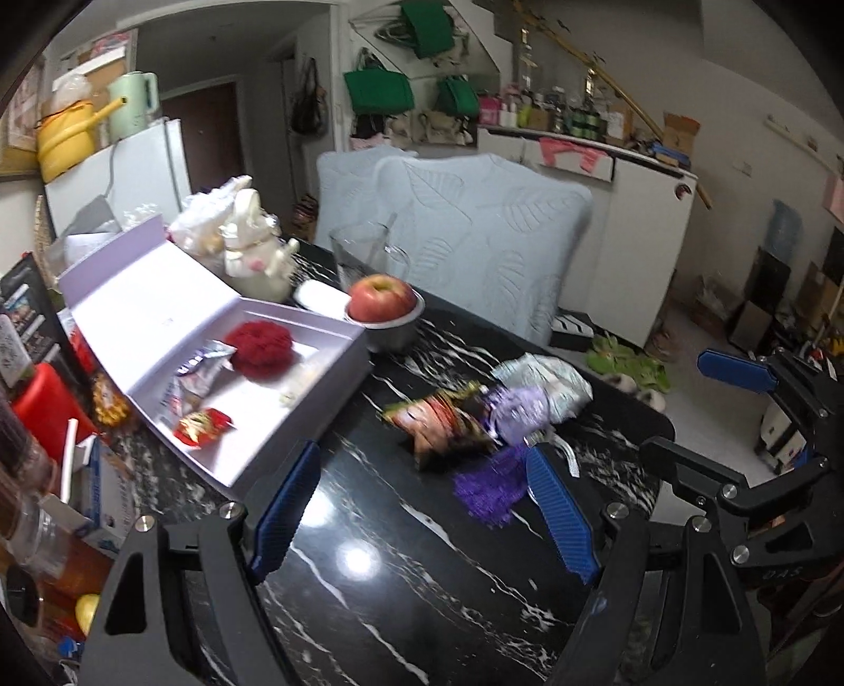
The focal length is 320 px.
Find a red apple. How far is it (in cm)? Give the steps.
Location: (379, 296)
Endpoints: (350, 298), (415, 298)
Apparent span = 415 - 350 = 65 px
Physical span ≈ 7.5 cm
Distance from the camera = focal length · physical span / apparent span = 320 · 7.5 / 65 = 36.9 cm
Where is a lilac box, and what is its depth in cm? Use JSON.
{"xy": [145, 289], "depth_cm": 34.3}
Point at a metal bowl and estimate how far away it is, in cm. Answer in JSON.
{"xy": [396, 334], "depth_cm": 37.0}
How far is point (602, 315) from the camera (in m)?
1.516
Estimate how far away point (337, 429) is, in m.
0.313
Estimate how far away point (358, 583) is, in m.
0.198
